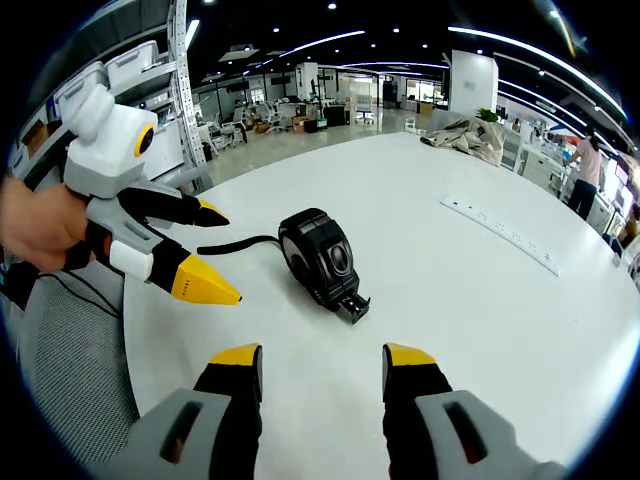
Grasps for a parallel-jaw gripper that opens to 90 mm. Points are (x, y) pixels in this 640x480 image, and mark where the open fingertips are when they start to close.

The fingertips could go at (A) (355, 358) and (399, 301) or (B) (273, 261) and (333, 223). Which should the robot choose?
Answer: B

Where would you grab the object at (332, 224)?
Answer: [[278, 262], [356, 240]]

